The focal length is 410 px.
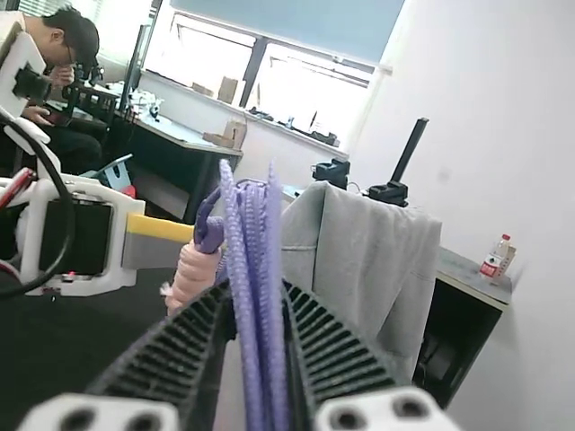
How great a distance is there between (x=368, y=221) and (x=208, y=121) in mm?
2139

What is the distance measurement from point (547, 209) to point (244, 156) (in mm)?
1588

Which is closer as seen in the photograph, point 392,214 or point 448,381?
point 392,214

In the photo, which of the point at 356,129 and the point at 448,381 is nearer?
the point at 448,381

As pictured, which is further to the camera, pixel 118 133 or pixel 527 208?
pixel 118 133

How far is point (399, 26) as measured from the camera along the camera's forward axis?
1.95 m

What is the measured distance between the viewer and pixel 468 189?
1685mm

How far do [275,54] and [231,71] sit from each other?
35.4 centimetres

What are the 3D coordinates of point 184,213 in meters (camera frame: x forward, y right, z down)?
(2.560, -0.617, 0.015)

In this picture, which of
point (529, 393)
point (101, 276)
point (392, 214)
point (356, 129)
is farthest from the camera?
point (356, 129)

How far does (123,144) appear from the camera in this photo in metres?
2.41

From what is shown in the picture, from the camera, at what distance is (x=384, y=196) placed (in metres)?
1.13

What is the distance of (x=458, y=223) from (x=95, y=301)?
4.957 feet

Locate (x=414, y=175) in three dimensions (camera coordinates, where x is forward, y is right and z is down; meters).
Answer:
(1.830, 0.596, -0.160)

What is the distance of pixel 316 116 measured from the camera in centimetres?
227.4

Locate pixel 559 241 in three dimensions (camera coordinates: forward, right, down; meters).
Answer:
(1.467, 0.999, 0.112)

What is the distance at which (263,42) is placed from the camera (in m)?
2.52

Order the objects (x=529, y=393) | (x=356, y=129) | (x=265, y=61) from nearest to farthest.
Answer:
(x=529, y=393) → (x=356, y=129) → (x=265, y=61)

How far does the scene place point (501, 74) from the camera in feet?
5.50

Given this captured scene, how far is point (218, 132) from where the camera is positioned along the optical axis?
2.57m

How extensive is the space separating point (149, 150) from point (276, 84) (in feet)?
3.06

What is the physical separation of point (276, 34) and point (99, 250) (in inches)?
99.12

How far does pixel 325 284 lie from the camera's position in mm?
647
